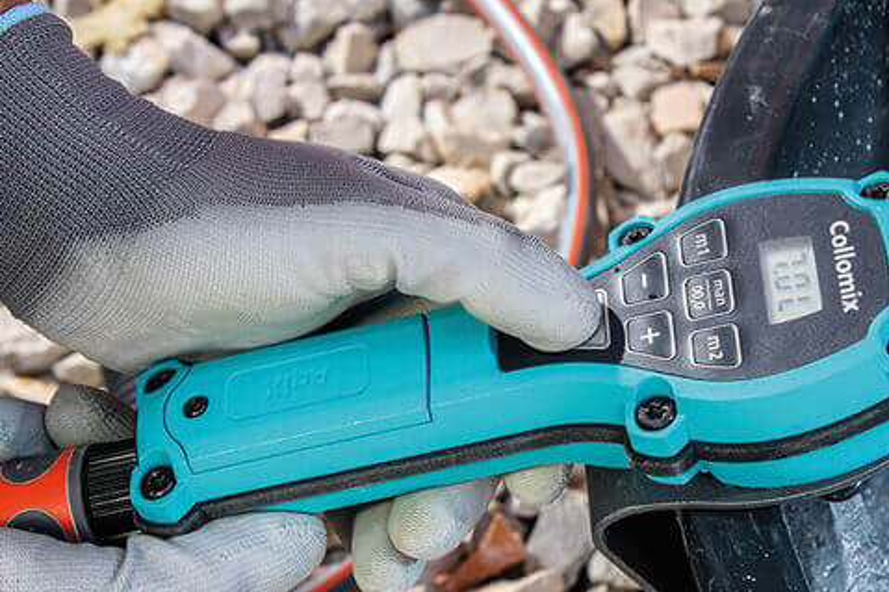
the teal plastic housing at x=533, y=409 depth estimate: 64.3 centimetres
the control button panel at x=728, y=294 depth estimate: 64.6 centimetres
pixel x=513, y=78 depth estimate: 105.2 centimetres
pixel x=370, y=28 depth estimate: 109.5 centimetres
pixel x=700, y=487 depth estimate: 63.9 centimetres
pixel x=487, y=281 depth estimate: 64.4 centimetres
